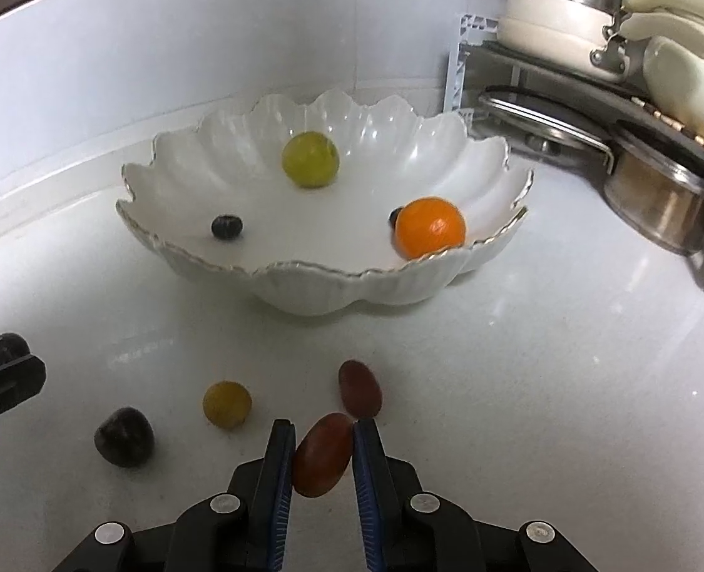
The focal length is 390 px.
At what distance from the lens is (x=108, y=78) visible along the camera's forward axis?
303mm

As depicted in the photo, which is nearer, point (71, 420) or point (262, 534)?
point (262, 534)

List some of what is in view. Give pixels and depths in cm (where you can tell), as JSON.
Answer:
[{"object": "small yellow grape", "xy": [227, 404], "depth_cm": 16.0}, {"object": "red oval fruit", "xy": [322, 454], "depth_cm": 9.5}, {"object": "green grape", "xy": [310, 159], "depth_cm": 30.0}, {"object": "pot rack", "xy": [631, 102]}, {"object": "white scalloped bowl", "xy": [318, 284], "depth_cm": 15.7}]

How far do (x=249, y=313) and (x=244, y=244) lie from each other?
0.06 m

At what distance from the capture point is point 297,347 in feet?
0.68

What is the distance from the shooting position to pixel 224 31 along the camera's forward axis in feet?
1.11

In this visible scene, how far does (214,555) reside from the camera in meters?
0.05

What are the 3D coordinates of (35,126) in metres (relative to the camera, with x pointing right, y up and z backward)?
(-0.330, 0.184, -0.283)

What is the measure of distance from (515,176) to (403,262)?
3.95 inches

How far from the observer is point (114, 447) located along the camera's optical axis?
0.14m

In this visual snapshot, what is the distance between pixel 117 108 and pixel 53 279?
0.20 m

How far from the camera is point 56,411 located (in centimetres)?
16.3

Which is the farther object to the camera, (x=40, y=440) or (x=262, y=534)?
(x=40, y=440)

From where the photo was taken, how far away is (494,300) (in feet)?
0.79

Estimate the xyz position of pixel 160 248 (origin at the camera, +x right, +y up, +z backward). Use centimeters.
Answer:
(-8.7, 1.9, -16.1)

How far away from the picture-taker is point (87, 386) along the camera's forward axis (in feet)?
0.58

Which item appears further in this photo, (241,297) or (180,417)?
(241,297)

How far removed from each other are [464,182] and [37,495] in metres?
0.36
